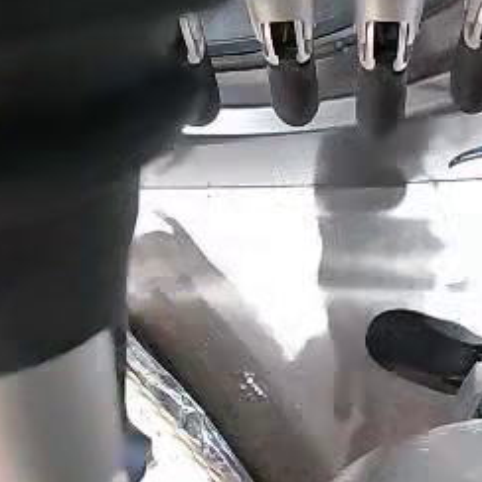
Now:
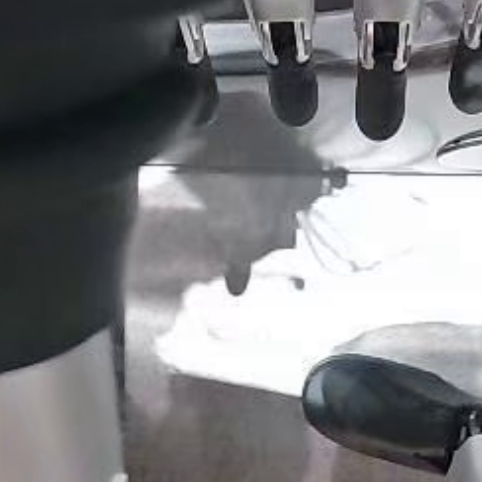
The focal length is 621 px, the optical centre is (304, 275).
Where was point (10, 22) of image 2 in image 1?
on the gripper
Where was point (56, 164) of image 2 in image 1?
on the gripper
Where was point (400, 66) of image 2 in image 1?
on the gripper
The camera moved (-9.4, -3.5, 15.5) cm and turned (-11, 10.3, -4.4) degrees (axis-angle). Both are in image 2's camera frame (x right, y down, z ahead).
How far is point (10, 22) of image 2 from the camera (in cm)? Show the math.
Same point in image 1: it moves with the camera, so can't triangulate
Depth by eye ≈ 5.1 cm
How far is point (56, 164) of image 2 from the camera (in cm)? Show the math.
Same point in image 1: it moves with the camera, so can't triangulate
Depth by eye ≈ 6.0 cm
